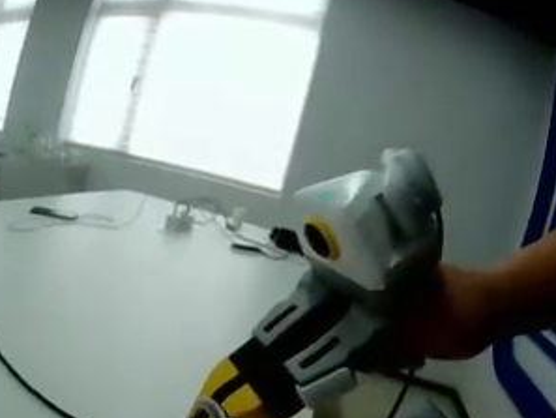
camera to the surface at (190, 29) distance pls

Estimated at 268.3 cm.

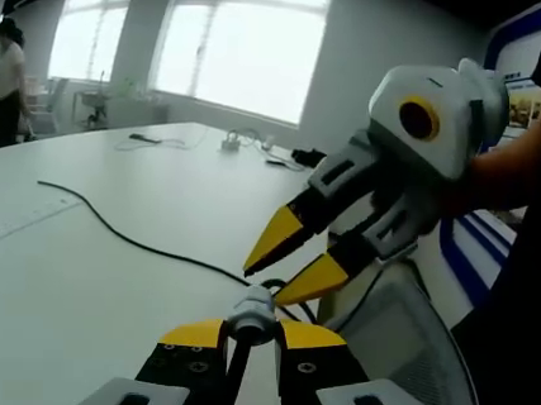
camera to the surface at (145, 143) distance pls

Estimated at 116.6 cm.

